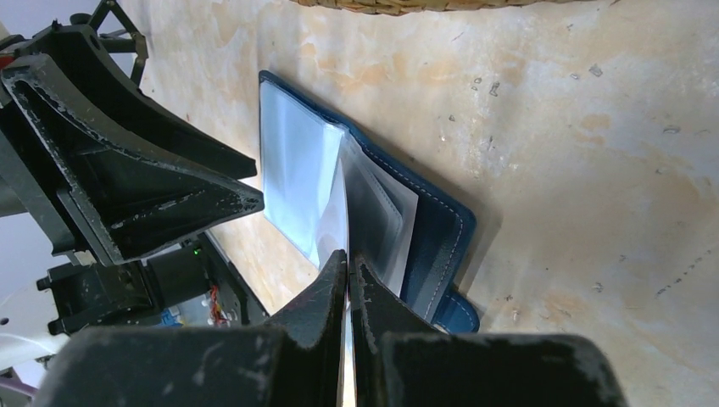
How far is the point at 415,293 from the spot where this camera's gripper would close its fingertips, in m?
0.034

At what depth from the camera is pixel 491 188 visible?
12.6cm

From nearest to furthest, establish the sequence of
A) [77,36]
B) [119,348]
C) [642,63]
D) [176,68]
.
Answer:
[119,348] → [642,63] → [77,36] → [176,68]

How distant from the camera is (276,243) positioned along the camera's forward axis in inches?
11.30

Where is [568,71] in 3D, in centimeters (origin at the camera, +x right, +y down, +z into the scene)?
(5.6, -3.6, 9.7)

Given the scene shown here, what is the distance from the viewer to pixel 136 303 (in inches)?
14.36

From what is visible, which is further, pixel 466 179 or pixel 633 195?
pixel 466 179

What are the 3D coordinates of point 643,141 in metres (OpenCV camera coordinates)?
(0.070, -0.016, 0.089)

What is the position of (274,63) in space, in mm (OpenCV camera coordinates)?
(-50, -84, 214)

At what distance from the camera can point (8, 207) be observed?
0.170 m

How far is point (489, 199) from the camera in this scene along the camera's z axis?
0.127 m

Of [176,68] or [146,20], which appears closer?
[176,68]

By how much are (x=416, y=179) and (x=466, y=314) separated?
0.057 m

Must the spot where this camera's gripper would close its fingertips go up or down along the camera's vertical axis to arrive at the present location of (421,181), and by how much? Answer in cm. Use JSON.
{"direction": "up", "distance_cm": 3.0}

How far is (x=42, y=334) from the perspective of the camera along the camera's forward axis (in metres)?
0.324

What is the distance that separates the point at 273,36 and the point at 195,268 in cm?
30.9

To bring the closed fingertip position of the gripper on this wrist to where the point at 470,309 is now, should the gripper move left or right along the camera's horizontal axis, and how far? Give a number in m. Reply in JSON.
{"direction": "right", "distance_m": 0.048}

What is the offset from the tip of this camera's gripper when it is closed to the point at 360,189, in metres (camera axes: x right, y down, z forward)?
(0.004, -0.027, 0.004)

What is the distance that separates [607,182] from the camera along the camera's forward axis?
98 mm

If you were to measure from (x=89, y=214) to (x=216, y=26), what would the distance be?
0.162m

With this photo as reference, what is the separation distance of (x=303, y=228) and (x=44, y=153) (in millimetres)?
127

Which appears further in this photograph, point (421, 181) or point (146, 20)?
point (146, 20)

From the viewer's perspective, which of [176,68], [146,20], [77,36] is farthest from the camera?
[146,20]

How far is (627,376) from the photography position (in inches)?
4.23

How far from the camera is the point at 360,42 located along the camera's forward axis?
0.508 ft

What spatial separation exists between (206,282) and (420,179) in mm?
367

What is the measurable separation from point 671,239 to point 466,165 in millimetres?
61
